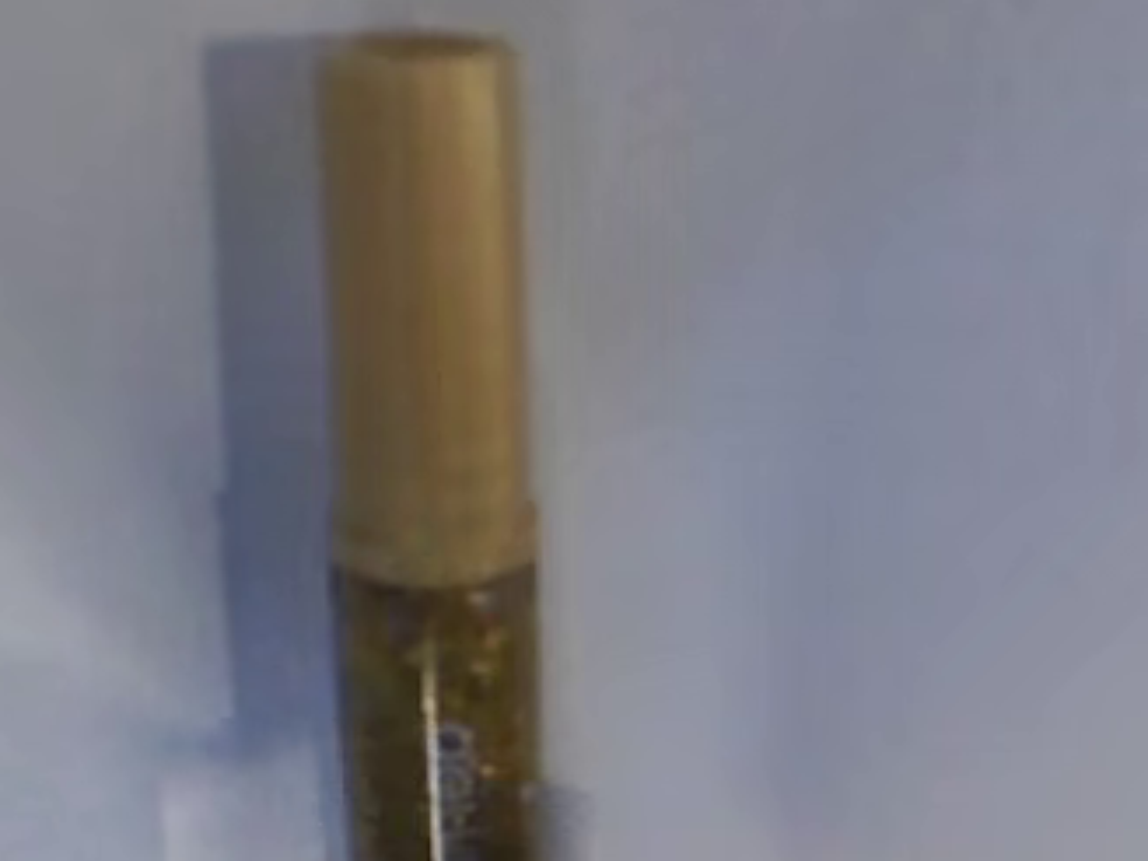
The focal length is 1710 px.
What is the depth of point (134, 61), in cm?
10.5
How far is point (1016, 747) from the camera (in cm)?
13.5
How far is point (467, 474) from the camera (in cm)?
11.0
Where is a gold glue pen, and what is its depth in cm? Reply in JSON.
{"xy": [411, 103], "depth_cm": 10.1}
